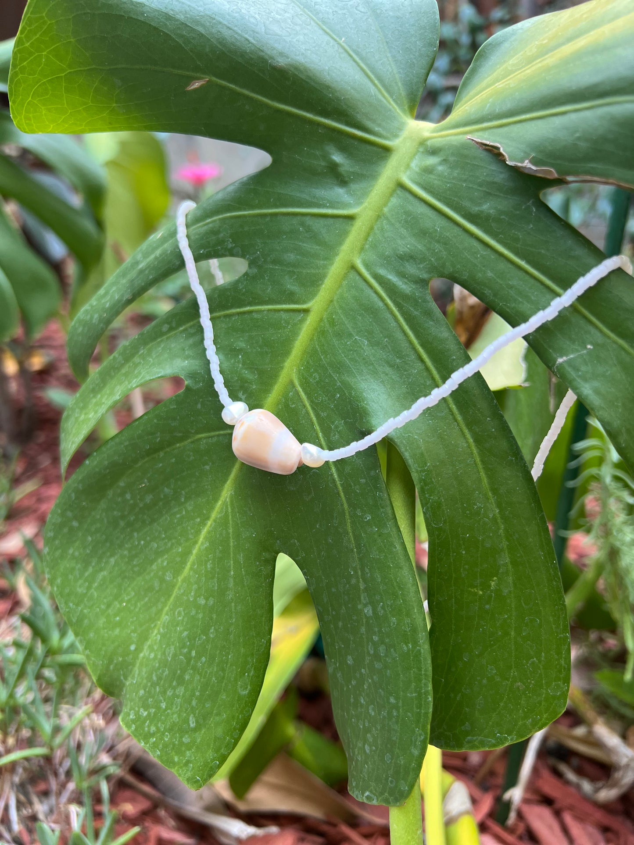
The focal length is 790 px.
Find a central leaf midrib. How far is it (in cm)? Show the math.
Pixel: (316, 319)
Edges: (122, 716), (417, 124)
Apparent size = √((417 - 122)² + (716 - 124)²) = 661 px
Actual size ≈ 15.5 cm
Distance from the camera = focal length · actual size / apparent size = 790 · 15.5 / 661 = 18.5 cm
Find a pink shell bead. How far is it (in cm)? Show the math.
Pixel: (265, 443)
Edges: (236, 422), (297, 466)
Apparent size = √((297 - 236)² + (466 - 422)²) = 75 px
Actual size ≈ 1.7 cm
Distance from the camera = focal length · actual size / apparent size = 790 · 1.7 / 75 = 17.9 cm
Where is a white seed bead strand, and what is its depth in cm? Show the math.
Pixel: (201, 302)
Edges: (179, 206), (231, 424)
Apparent size = √((231 - 179)² + (424 - 206)²) = 224 px
Actual size ≈ 5.4 cm
Distance from the camera = focal length · actual size / apparent size = 790 · 5.4 / 224 = 19.0 cm
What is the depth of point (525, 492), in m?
0.175
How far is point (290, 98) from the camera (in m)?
0.185
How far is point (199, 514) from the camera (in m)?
0.188
